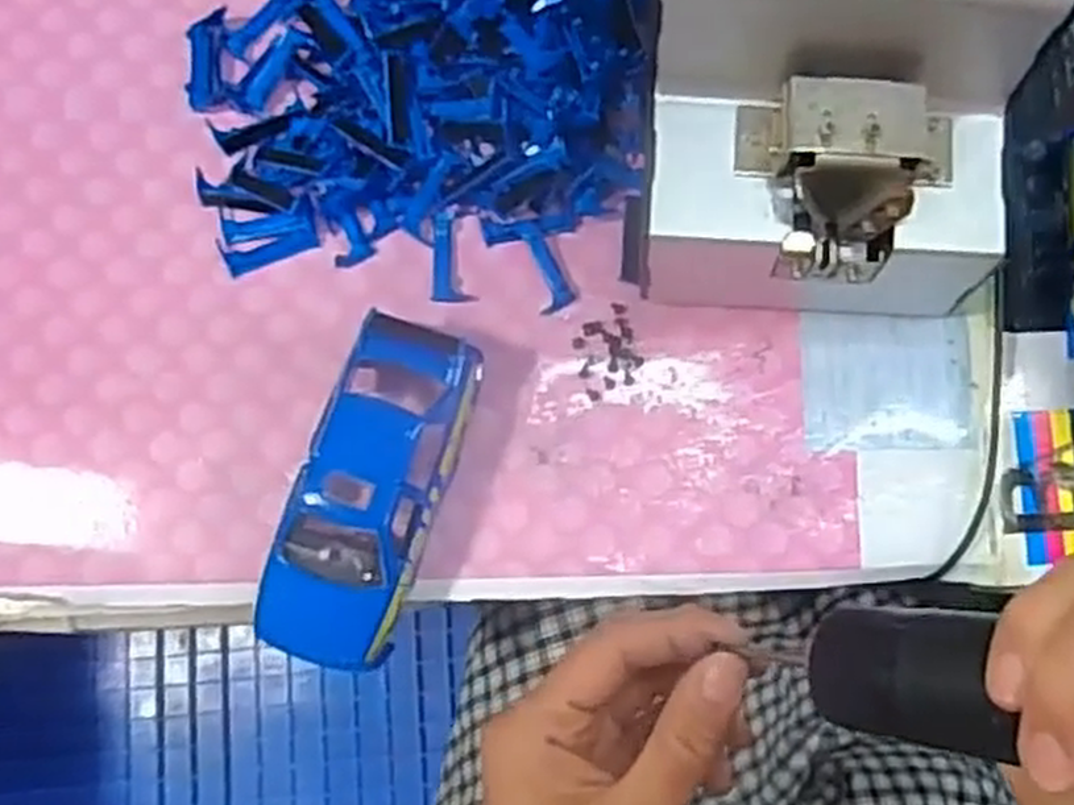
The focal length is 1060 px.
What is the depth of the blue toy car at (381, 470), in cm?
39.6
